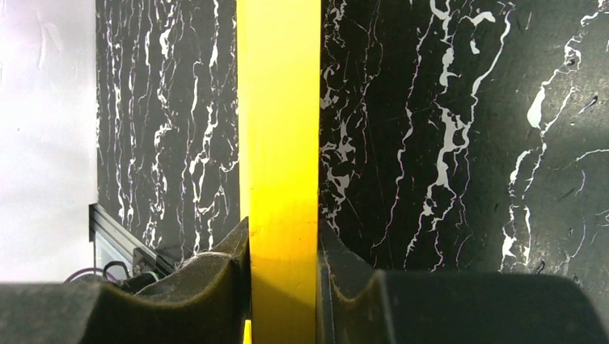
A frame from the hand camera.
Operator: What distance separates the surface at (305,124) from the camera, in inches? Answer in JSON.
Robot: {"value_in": 3.9}
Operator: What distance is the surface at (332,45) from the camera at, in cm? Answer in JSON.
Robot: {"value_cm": 34.3}
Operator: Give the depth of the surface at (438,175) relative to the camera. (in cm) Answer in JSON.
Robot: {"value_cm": 29.0}
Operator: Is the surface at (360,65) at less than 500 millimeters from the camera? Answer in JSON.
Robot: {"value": true}
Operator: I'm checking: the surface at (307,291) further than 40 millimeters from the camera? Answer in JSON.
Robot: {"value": true}
